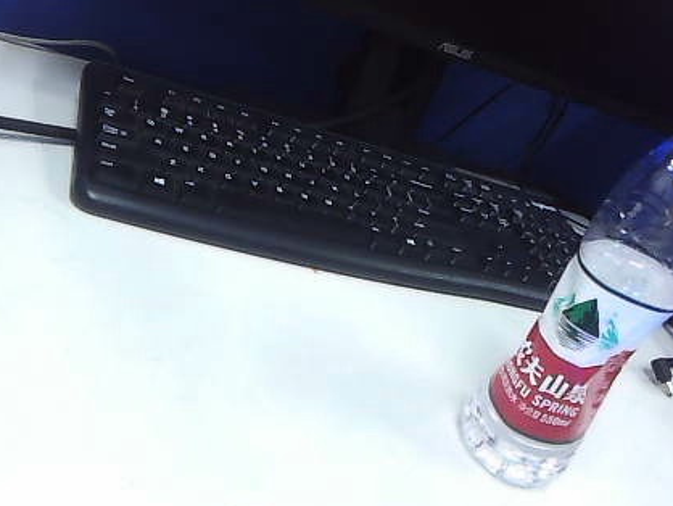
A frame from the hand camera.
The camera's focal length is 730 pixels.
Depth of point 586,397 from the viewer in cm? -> about 36.4 centimeters
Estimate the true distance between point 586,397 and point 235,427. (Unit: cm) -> about 17.1 centimeters
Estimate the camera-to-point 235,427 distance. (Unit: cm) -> about 34.1 centimeters
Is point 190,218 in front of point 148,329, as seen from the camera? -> no
